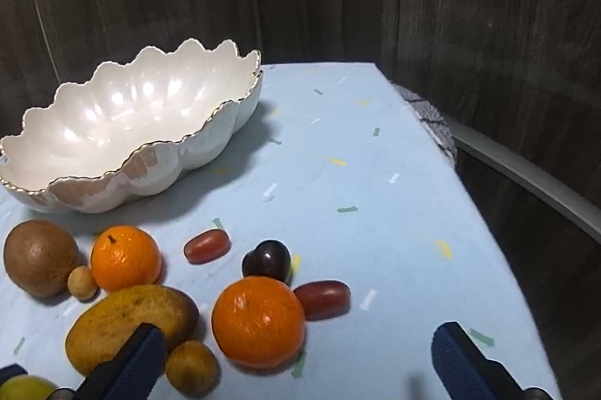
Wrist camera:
<question>in the frame, does the orange at column 257, row 320 sit left or right of the white scalloped bowl at column 116, row 137?
(A) left
(B) right</question>
<answer>B</answer>
<question>Would getting the white scalloped bowl at column 116, row 137 to the orange at column 257, row 320 involve moving it closer to the camera or farther from the camera?
(A) farther
(B) closer</question>
<answer>B</answer>
<question>Would the orange at column 257, row 320 turn out narrow enough for fingers spreading to 7 cm?
(A) No
(B) Yes</question>
<answer>B</answer>
<question>To drag the orange at column 257, row 320 across to the white scalloped bowl at column 116, row 137, does it go up or down in the image?
(A) down
(B) up</question>
<answer>B</answer>
